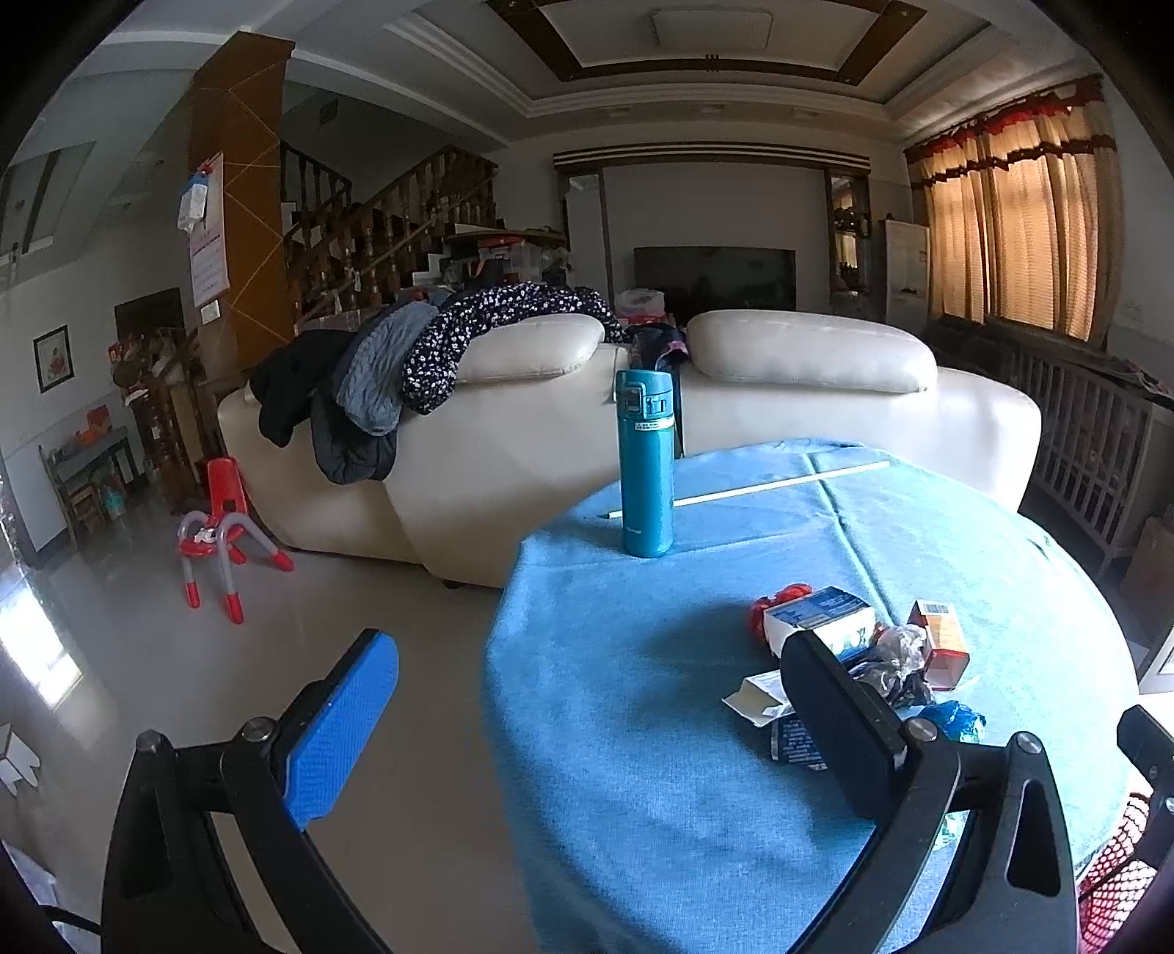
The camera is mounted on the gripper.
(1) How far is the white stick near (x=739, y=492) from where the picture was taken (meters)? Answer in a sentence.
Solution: The white stick near (x=739, y=492) has a depth from the camera of 0.677 meters.
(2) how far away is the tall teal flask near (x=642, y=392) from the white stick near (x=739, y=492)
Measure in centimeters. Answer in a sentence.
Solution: distance from the white stick near (x=739, y=492) to the tall teal flask near (x=642, y=392) is roughly 30.6 centimeters
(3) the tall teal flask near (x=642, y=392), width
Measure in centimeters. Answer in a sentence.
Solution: A gripper closing on the tall teal flask near (x=642, y=392) needs an opening of about 6.0 centimeters.
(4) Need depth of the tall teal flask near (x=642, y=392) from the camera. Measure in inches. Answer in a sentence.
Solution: The depth of the tall teal flask near (x=642, y=392) is 17.8 inches.
